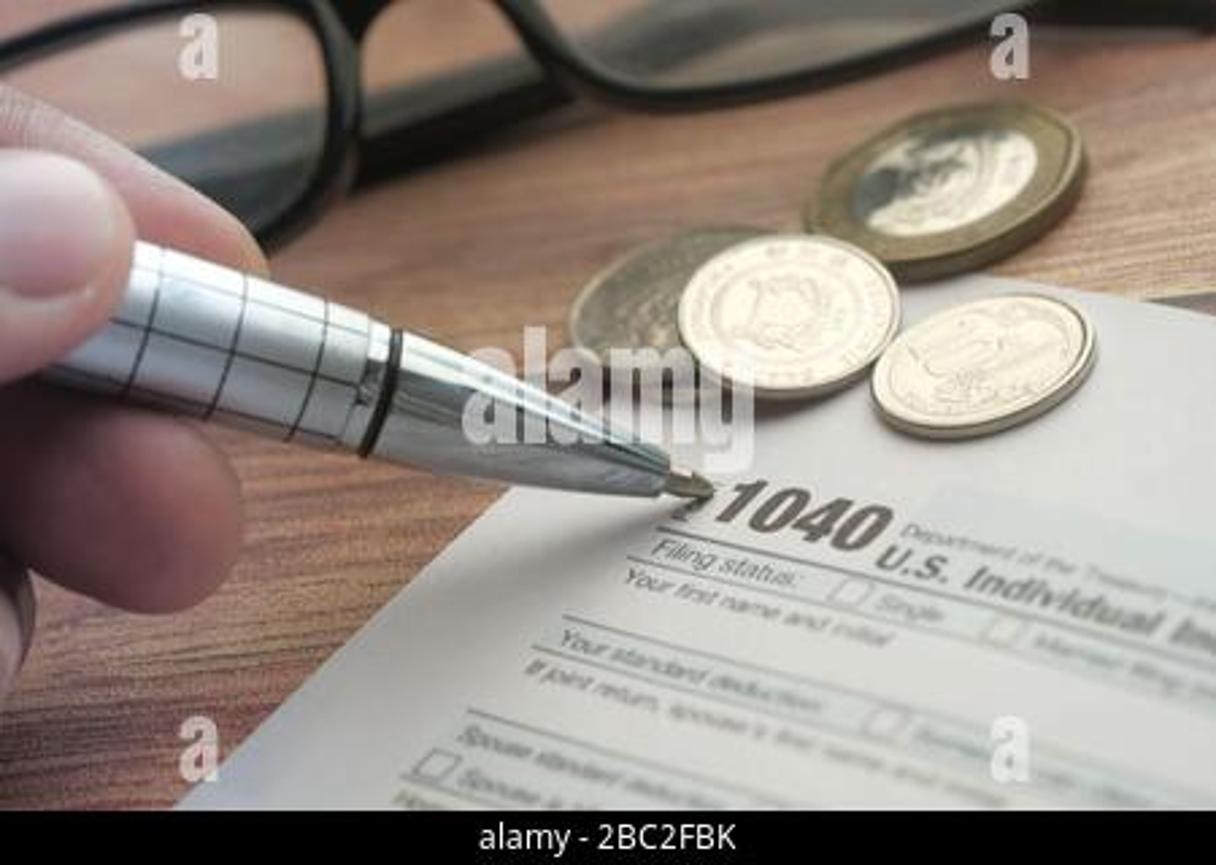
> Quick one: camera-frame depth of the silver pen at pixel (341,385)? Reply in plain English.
Estimated at 0.205 metres.
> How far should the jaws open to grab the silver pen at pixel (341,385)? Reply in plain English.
It measures about 0.011 metres.
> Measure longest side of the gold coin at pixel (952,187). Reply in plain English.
Estimated 0.028 metres.
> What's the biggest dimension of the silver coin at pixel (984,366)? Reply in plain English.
0.020 metres or so.
